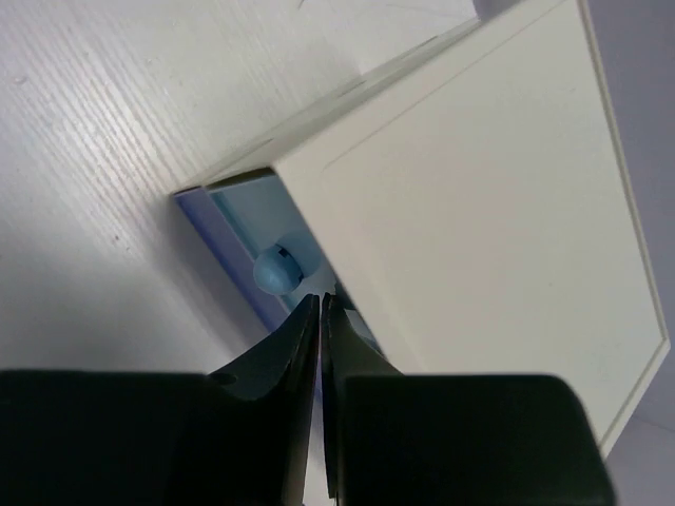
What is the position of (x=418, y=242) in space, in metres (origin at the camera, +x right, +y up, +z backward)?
(0.028, 0.006, -0.143)

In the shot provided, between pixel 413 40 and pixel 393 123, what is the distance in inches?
9.72

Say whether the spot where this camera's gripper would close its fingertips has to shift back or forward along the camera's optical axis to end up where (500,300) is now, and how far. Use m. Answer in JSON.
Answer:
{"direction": "forward", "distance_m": 0.019}

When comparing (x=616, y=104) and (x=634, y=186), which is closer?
(x=616, y=104)

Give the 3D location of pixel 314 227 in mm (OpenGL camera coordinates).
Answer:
(-7, 9, -120)

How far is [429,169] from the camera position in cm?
14.3

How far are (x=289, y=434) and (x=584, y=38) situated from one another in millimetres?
215

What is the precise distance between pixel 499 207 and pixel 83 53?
226 millimetres

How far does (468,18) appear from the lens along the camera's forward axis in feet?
1.206

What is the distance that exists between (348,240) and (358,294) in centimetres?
1.8

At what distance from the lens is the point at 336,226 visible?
12.5 cm

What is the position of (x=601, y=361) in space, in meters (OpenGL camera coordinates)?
(0.140, -0.054, -0.217)

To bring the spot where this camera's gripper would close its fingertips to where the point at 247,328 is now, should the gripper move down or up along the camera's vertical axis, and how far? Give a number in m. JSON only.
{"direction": "down", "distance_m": 0.030}

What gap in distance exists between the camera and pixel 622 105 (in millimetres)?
344

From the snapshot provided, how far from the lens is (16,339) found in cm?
21.3

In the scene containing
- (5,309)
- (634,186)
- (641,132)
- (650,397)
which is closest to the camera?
(5,309)

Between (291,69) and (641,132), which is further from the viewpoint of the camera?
(641,132)

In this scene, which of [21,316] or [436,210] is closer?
[436,210]

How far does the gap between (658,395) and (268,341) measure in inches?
24.09

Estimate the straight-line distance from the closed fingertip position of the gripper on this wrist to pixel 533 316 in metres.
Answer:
0.098

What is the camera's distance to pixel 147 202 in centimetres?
24.0

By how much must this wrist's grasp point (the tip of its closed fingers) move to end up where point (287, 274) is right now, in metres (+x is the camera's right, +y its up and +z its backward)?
(-0.013, 0.011, -0.011)

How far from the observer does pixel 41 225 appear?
21.5 centimetres

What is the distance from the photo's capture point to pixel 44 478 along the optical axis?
2.9 cm

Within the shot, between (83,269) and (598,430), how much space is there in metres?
0.296

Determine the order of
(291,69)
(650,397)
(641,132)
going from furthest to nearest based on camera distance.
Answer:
(650,397), (641,132), (291,69)

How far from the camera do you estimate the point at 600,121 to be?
0.198m
